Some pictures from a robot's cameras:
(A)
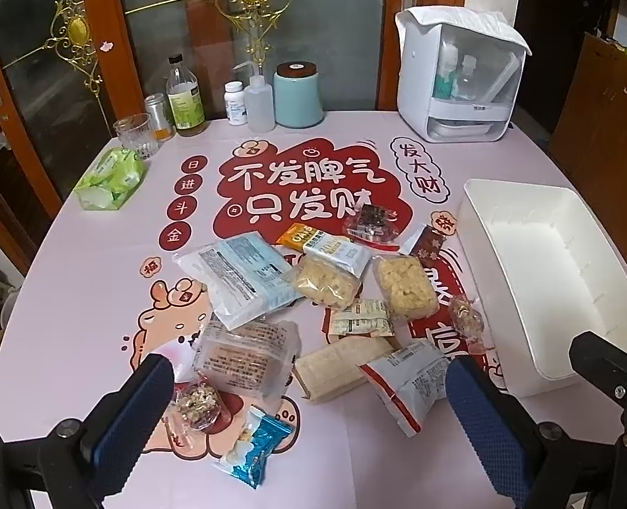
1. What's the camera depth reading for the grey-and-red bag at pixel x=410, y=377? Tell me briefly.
I'd say 12.2 in.
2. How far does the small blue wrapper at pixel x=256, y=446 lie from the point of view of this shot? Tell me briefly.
Roughly 11.6 in.
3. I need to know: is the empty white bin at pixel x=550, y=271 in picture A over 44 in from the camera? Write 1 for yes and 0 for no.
0
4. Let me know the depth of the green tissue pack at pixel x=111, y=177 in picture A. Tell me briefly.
22.3 in, roughly.
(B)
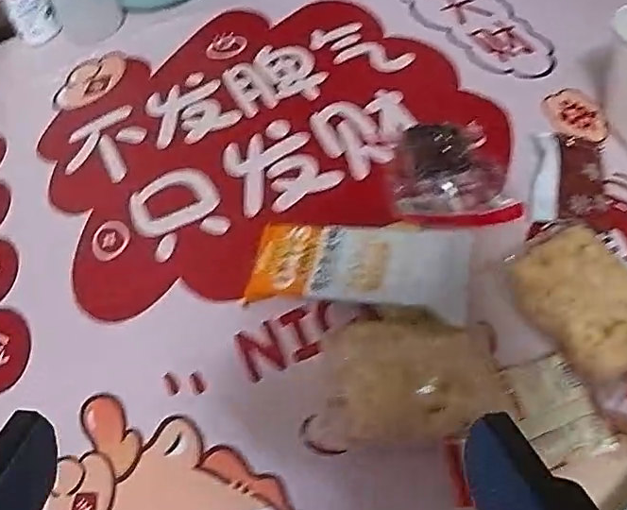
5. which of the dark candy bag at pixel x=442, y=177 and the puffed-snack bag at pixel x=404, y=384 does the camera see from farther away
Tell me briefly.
It's the dark candy bag.
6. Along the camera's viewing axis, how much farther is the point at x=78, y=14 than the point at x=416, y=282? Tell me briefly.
The point at x=78, y=14 sits 8.3 in further back.
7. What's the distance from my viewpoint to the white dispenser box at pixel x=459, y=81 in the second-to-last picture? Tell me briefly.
Roughly 23.9 in.
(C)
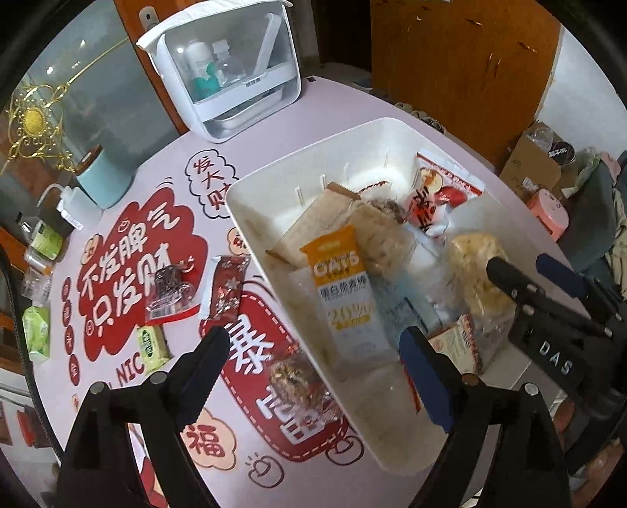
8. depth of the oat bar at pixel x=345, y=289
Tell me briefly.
Close to 7.8 in.
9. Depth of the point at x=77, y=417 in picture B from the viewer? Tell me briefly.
Maybe 12.0 in.
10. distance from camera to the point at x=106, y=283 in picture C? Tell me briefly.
Estimated at 12.7 in.
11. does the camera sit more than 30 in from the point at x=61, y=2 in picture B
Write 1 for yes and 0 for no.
0
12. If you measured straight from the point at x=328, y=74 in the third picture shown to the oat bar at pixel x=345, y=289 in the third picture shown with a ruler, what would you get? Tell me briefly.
Best guess: 112.9 in.
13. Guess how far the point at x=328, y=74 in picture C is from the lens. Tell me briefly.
It's 81.7 in away.
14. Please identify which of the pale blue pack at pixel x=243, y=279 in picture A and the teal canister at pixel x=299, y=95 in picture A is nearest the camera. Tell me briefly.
Pretty sure it's the pale blue pack.
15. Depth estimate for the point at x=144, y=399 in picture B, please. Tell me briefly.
Estimated at 12.1 in.
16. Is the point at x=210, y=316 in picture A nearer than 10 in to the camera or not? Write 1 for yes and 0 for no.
0
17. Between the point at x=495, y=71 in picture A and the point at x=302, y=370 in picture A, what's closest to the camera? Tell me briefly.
Closer: the point at x=302, y=370 in picture A
